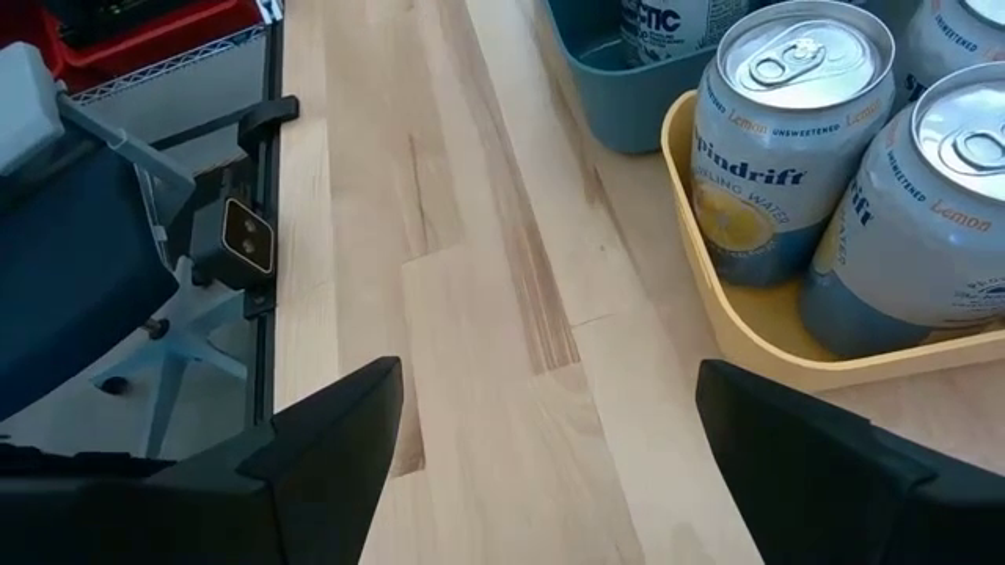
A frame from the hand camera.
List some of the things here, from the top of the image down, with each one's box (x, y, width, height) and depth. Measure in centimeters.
- red plastic bin: [44, 0, 217, 80]; 153.5 cm
- blue plastic bin: [543, 0, 171, 154]; 27.9 cm
- spindrift can: [691, 2, 203, 285]; 17.0 cm
- metal wire shelf: [74, 25, 191, 80]; 158.6 cm
- blue office chair: [0, 44, 247, 413]; 99.4 cm
- spindrift can: [801, 63, 204, 295]; 15.8 cm
- yellow plastic bin: [661, 91, 344, 300]; 25.3 cm

